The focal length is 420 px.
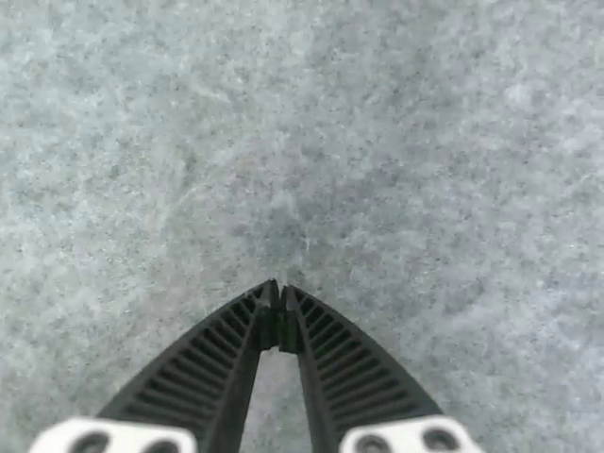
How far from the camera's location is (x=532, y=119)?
151 millimetres

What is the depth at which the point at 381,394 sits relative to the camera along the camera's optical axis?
3.43 inches

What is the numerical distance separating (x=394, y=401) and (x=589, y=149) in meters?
0.118

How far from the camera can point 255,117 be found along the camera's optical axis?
0.162 m

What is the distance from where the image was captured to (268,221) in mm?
155

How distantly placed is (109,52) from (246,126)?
2.66 inches

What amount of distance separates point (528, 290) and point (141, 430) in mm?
123

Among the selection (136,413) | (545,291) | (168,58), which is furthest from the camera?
(168,58)

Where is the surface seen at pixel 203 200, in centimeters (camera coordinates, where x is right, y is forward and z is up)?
(-4.0, 15.9, 1.0)

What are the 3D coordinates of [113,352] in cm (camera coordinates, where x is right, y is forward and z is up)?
(-7.1, 15.3, -4.5)

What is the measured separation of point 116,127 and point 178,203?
0.041 m

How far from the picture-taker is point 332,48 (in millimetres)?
163

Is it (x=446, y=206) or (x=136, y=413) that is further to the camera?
(x=446, y=206)

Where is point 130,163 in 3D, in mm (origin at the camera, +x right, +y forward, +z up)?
(-69, 164, 24)

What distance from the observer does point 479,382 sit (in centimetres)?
13.9

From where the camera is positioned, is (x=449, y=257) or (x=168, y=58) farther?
(x=168, y=58)

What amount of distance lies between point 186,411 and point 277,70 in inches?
4.97

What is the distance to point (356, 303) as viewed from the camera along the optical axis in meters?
0.147

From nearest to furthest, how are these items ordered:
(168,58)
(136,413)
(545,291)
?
(136,413) < (545,291) < (168,58)

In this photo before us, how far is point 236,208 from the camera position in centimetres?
15.7

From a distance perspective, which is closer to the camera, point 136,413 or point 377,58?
point 136,413

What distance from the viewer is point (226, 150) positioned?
16.1 cm
